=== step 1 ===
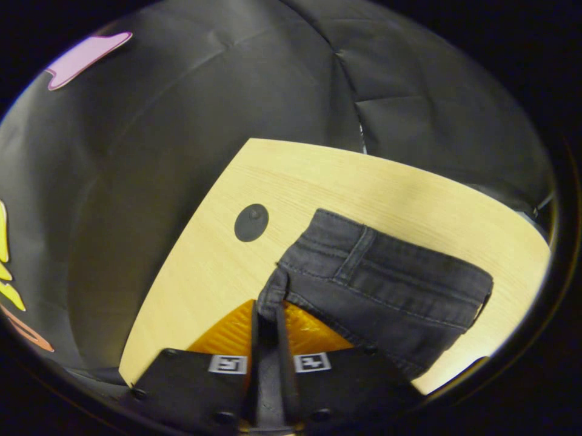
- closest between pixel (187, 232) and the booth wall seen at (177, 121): the booth wall seen at (177, 121)
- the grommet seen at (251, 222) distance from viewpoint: 24.4 cm
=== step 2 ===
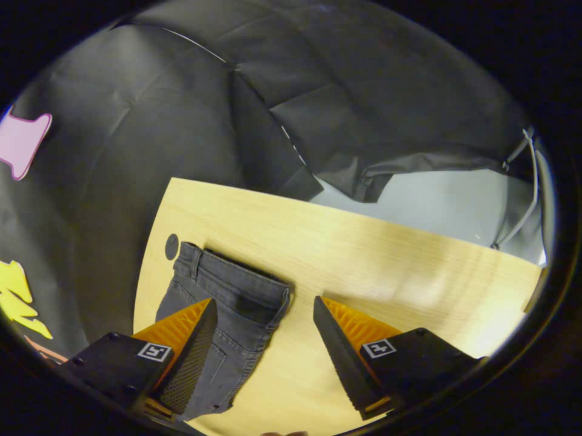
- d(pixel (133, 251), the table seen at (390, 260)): 53.5 cm
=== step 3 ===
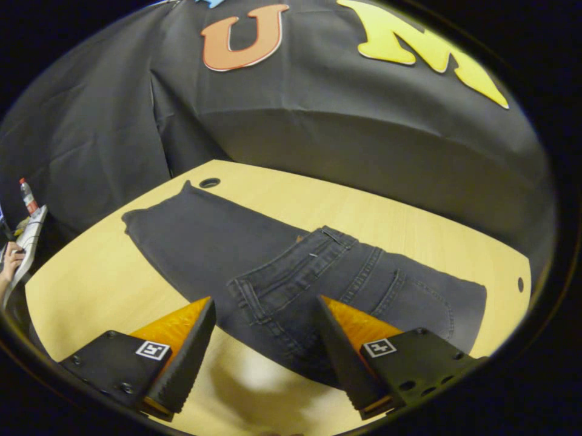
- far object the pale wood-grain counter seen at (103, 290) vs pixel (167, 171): pixel (167, 171)
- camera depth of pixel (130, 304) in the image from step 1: 28.6 cm
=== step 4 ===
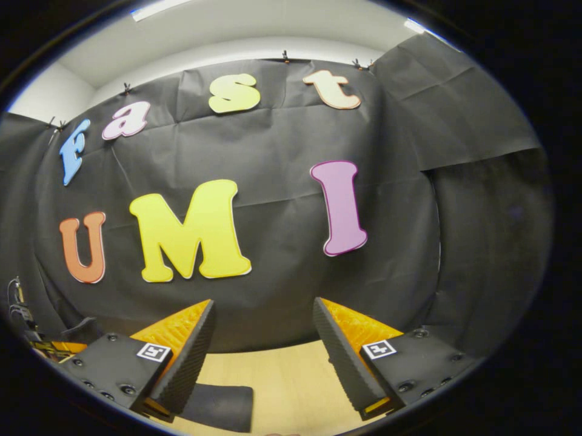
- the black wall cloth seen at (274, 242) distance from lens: 52.5 cm
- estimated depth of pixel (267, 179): 55.0 cm
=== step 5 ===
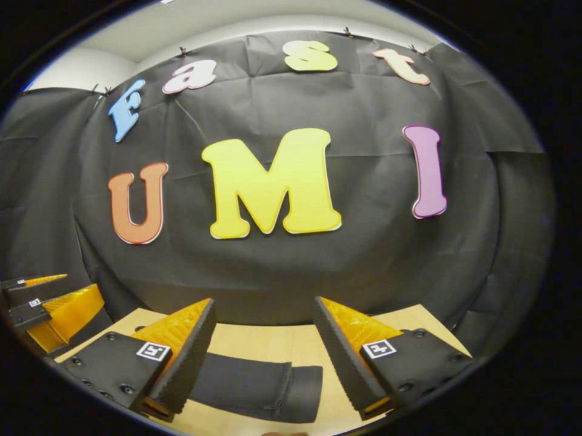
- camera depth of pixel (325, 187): 47.9 cm
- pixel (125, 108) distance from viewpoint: 45.5 cm
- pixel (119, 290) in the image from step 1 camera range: 25.7 cm
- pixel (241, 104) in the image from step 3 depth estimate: 40.2 cm
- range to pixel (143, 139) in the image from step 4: 49.0 cm
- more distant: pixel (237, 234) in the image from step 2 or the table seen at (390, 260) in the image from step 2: pixel (237, 234) in the image from step 2
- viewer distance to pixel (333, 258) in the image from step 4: 56.6 cm
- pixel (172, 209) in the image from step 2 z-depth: 34.7 cm
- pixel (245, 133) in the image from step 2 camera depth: 55.0 cm
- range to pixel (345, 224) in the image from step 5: 48.4 cm
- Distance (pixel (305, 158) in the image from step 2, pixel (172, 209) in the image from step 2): 68.0 cm
